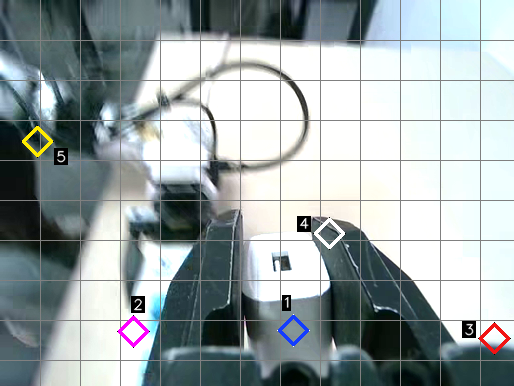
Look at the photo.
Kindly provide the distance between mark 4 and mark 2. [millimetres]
175
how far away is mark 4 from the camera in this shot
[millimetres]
82
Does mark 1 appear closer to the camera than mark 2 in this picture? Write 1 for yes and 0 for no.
1
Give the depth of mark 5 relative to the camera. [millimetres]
303
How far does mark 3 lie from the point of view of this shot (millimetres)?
243
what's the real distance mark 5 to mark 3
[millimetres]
431
